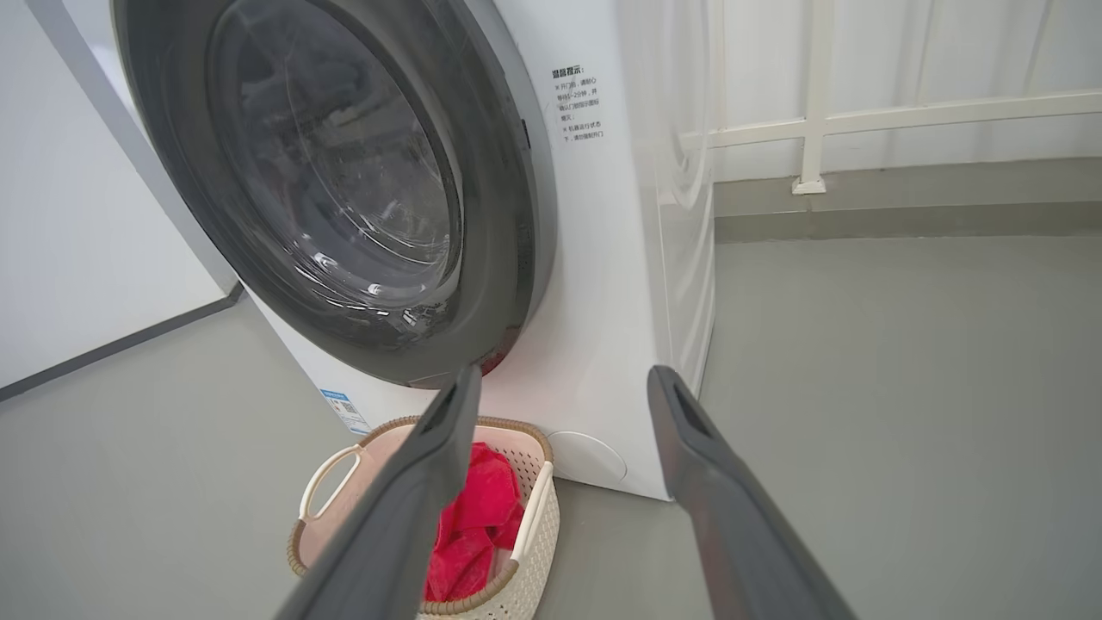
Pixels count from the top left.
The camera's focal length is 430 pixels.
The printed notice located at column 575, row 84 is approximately 1.3 inches in width.
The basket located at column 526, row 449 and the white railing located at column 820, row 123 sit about 44.5 inches from each other.
